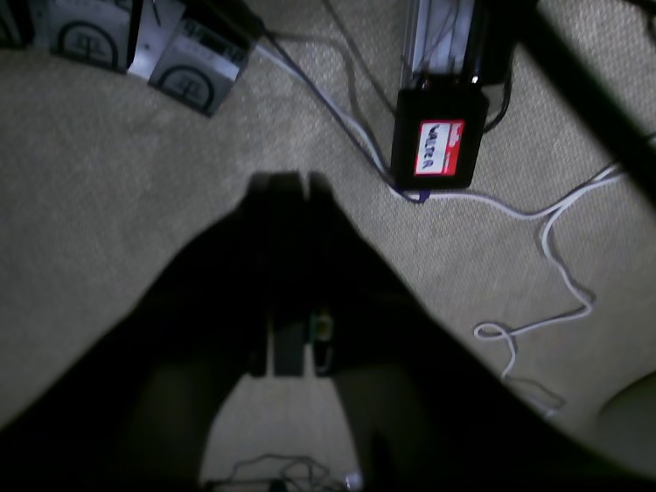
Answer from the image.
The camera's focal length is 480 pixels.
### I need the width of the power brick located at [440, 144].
Roughly 10.5 centimeters.

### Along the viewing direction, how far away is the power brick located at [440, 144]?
58.4 centimeters.

